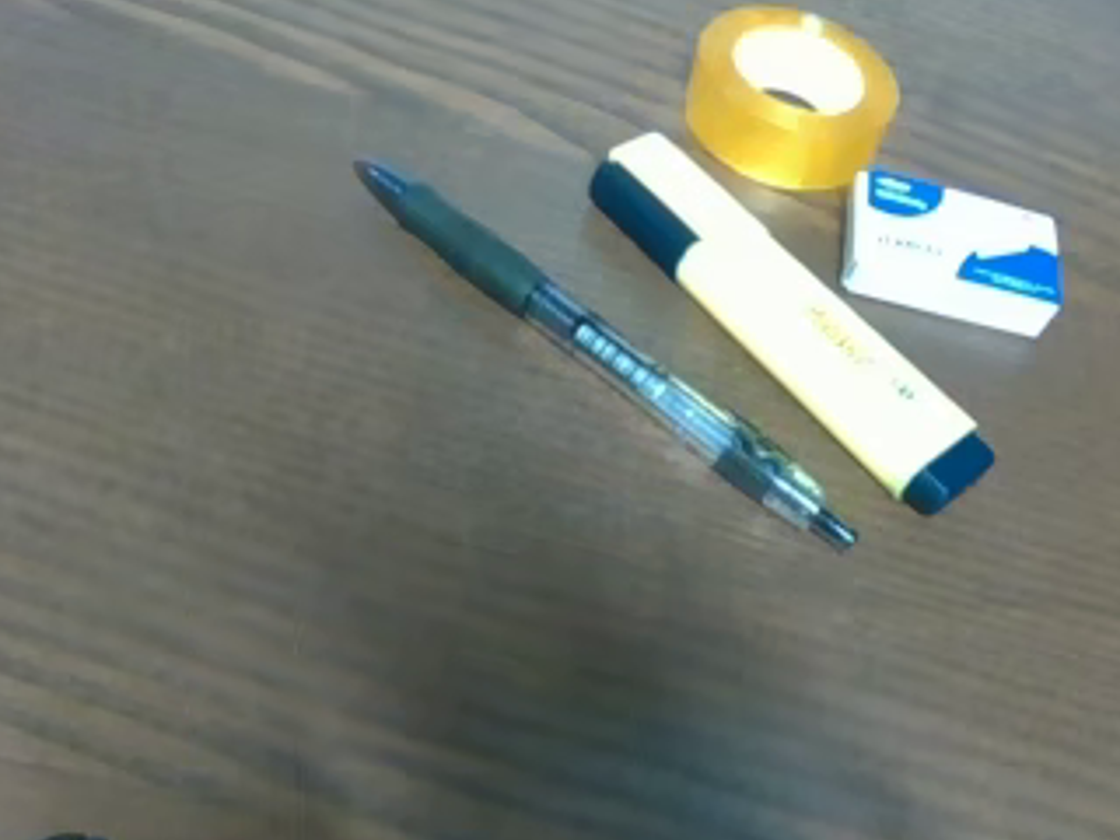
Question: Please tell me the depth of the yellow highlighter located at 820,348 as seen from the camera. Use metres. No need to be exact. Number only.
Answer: 0.25

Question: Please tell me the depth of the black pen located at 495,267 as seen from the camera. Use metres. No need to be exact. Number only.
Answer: 0.25

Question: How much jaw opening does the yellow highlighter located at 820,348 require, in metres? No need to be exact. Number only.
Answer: 0.02

